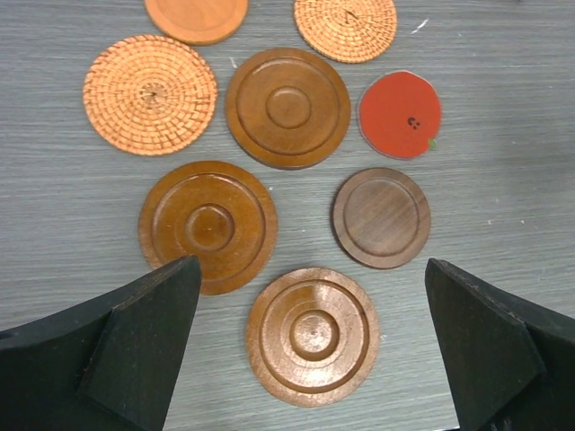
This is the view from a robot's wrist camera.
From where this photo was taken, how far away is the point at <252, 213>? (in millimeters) 323 mm
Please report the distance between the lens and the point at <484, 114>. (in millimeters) 362 mm
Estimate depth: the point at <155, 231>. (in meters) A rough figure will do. 0.31 m
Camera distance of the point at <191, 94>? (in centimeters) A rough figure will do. 34 cm
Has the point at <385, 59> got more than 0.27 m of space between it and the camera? yes
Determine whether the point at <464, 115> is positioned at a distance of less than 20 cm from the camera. no
